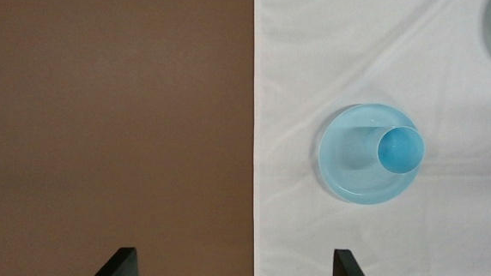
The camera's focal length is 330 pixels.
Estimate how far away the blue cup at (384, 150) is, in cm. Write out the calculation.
True size ≈ 13.4 cm
Edge pixels: (343, 150), (424, 150)
Size in pixels = 424 - 343 = 81 px
Distance from the camera = focal length · true size / size in pixels = 330 · 13.4 / 81 = 54.6 cm
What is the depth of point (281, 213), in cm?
62.3
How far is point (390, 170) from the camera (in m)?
0.529
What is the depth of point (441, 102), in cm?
58.9
